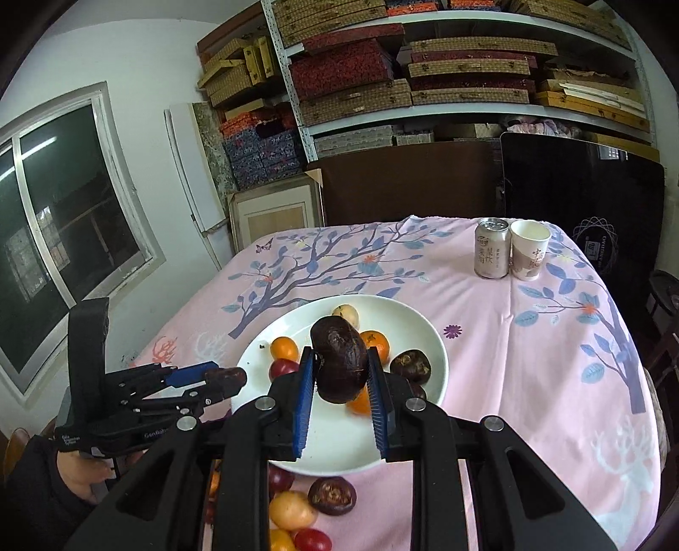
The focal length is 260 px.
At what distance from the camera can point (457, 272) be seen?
1.414 ft

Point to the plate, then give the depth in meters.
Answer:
[331,449], 0.230 meters

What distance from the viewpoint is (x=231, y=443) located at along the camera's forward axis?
0.183 feet

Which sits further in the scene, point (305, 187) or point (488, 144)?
point (305, 187)

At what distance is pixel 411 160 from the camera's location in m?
1.035

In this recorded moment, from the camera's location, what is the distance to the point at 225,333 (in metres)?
0.438

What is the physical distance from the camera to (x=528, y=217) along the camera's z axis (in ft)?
2.834

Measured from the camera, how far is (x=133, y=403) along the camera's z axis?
0.137m

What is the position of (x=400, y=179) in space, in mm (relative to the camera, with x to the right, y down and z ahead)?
(268, -503, 1099)

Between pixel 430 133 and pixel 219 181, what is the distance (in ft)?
4.185

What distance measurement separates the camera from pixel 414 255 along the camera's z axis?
501 mm

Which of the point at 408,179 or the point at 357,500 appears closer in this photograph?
the point at 357,500

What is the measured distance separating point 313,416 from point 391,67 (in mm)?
1294

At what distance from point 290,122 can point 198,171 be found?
0.622 meters

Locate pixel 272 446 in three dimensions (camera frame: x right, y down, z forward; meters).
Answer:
(-0.019, 0.044, 0.061)

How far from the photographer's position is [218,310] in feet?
1.664

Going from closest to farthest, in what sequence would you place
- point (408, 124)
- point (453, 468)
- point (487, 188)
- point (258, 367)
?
point (453, 468) < point (258, 367) < point (487, 188) < point (408, 124)

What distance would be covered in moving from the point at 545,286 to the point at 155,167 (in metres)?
1.668
